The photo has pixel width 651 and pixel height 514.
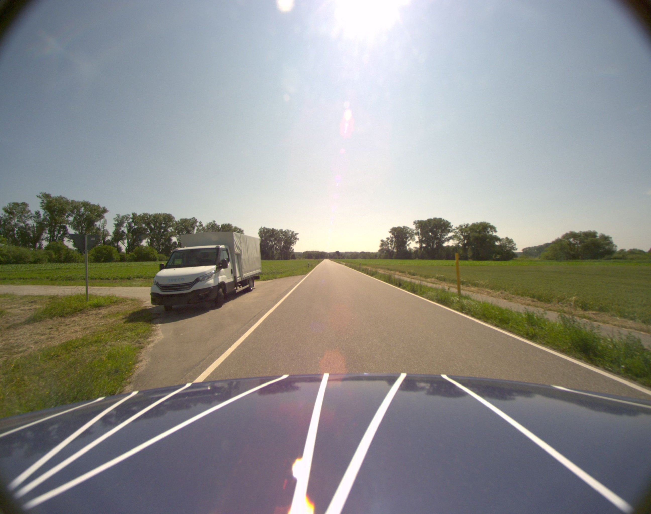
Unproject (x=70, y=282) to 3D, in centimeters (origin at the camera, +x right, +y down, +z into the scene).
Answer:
(-2110, 188, 1880)

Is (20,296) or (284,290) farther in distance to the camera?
(20,296)

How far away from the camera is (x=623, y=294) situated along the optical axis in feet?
37.8

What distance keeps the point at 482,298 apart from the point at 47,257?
11391cm

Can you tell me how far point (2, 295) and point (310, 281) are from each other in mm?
18180

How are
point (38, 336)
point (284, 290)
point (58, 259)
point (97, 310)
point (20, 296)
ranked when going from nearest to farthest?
point (38, 336) → point (97, 310) → point (284, 290) → point (20, 296) → point (58, 259)

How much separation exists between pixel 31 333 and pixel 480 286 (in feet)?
63.4

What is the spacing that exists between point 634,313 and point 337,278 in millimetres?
13498

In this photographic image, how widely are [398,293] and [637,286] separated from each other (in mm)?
19091

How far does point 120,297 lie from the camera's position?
11724 millimetres

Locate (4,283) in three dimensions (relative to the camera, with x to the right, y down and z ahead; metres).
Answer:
(-29.26, 2.16, 20.79)

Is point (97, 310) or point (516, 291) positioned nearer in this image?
point (97, 310)

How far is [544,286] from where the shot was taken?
14462 mm

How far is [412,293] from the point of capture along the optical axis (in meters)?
10.8

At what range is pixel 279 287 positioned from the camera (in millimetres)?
13298

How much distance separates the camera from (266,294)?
10.9 meters

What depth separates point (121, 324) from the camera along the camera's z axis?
6.76m

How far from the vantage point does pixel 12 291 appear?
609 inches

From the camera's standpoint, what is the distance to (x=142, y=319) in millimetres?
6823

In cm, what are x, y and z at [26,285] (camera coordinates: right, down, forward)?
(-2527, 216, 1928)

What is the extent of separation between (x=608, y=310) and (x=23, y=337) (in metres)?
17.4

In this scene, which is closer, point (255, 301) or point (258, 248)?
point (255, 301)

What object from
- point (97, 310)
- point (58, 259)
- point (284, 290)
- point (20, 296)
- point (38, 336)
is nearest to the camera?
point (38, 336)
